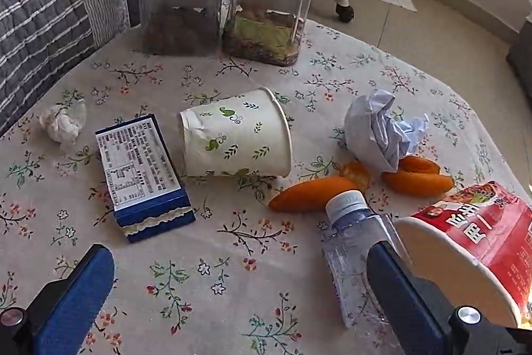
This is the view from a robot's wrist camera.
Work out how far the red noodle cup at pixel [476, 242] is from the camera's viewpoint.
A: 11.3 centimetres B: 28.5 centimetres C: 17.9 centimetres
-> C
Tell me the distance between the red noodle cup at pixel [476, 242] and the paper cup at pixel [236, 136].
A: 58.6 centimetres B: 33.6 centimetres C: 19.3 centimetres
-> C
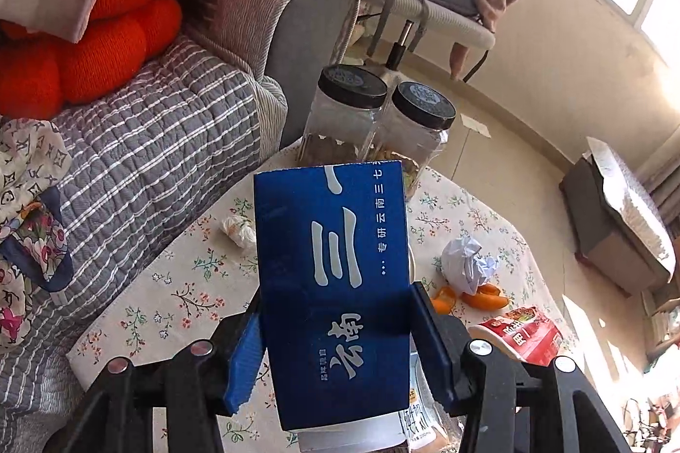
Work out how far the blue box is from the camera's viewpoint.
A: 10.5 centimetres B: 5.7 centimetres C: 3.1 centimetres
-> A
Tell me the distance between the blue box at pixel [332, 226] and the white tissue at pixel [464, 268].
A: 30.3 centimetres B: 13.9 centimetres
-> A
